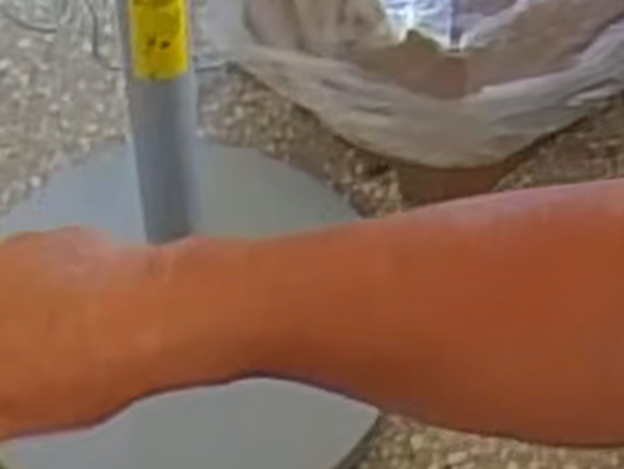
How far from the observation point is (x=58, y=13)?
1255 millimetres

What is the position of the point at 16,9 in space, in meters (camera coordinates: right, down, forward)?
(-0.269, -0.205, 1.256)

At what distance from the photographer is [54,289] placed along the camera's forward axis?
1.583 feet

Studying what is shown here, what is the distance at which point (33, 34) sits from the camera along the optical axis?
1252mm

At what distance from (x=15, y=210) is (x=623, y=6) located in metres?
0.52

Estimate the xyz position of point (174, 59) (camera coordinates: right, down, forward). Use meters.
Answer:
(-0.079, -0.100, 0.788)

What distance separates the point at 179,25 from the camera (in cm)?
76.7

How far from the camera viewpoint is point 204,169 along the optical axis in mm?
1121

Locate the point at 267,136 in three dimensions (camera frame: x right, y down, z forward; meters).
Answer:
(-0.039, -0.085, 1.190)

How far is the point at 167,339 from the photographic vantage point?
46.2cm

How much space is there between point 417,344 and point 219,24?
30.52 inches

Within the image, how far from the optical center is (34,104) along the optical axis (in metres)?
1.20

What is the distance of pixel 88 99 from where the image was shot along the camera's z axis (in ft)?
3.98

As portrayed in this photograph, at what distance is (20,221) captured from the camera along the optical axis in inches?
44.88
